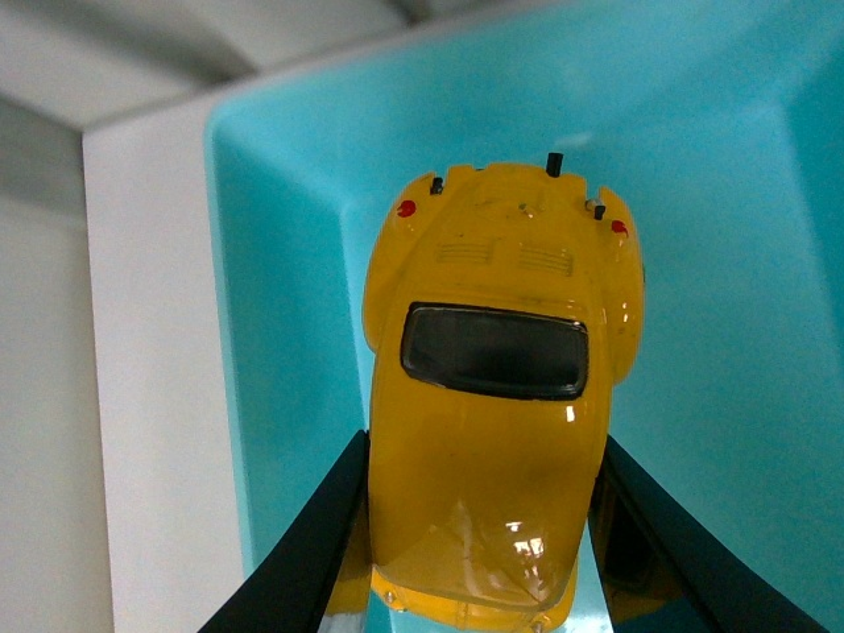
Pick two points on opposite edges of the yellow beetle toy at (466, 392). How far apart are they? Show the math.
True span ≈ 3.5 cm
Endpoints: (372, 392), (611, 392)
Apparent span = 611 - 372 = 239 px
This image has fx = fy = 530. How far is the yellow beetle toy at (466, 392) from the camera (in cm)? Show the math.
Distance from the camera = focal length * true span / apparent span = 530 * 3.5 / 239 = 7.8 cm
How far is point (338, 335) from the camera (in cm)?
27.0
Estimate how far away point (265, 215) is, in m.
0.225
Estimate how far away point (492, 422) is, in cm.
7.5
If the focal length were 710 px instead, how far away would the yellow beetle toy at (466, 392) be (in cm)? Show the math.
Distance from the camera = focal length * true span / apparent span = 710 * 3.5 / 239 = 10.4 cm
